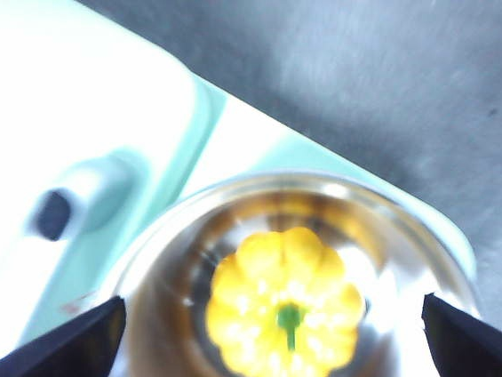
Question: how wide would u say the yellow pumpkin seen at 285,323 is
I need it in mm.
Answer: Around 75 mm across.

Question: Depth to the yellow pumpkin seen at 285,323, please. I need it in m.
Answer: 0.188 m from the camera.

